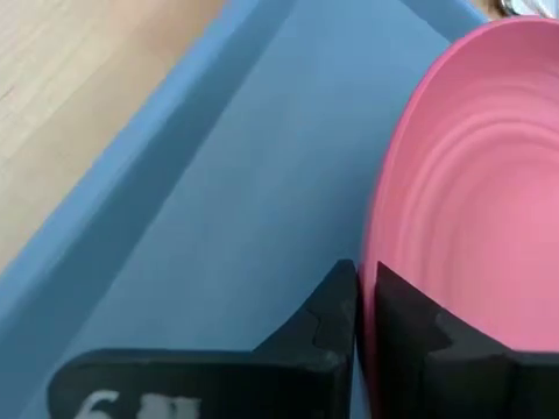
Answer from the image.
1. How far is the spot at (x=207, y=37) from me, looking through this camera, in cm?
17.4 cm.
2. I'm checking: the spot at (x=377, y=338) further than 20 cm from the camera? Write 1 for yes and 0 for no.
0
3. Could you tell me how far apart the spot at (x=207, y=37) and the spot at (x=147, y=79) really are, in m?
0.034 m.
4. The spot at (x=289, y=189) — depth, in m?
0.193 m.
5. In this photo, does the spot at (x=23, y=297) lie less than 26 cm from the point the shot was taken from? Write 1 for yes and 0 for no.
1
